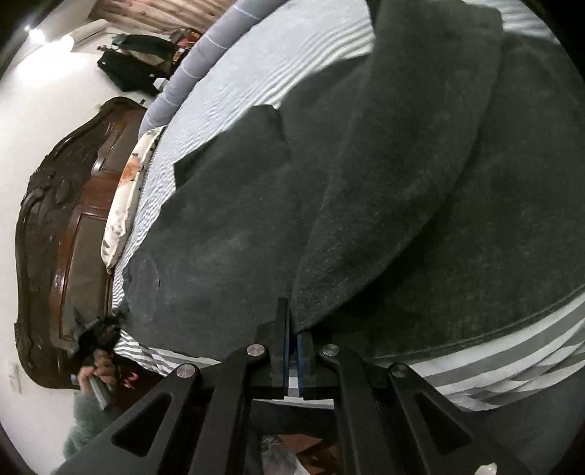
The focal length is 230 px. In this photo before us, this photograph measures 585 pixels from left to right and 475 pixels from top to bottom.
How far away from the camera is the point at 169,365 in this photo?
0.841 ft

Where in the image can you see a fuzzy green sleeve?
[82,428]

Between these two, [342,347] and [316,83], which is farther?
[316,83]

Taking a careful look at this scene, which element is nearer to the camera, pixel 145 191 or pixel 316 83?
pixel 316 83

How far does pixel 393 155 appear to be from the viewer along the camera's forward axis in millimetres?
95

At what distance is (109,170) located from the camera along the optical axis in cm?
101.9

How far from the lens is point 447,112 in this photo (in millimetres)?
82

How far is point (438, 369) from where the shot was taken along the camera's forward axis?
75mm

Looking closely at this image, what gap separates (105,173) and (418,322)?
5.294 feet

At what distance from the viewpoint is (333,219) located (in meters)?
0.111

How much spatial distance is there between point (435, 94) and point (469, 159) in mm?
46

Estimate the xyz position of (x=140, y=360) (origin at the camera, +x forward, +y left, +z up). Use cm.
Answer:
(37.3, 33.6, -25.0)

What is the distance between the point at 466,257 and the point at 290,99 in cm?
17.6

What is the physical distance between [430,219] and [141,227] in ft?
2.073

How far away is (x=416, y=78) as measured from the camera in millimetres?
89

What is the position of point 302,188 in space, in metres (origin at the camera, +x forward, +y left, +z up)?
(0.144, -0.008, 0.040)

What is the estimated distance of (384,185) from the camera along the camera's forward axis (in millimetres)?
98

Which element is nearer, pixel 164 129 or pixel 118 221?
pixel 118 221
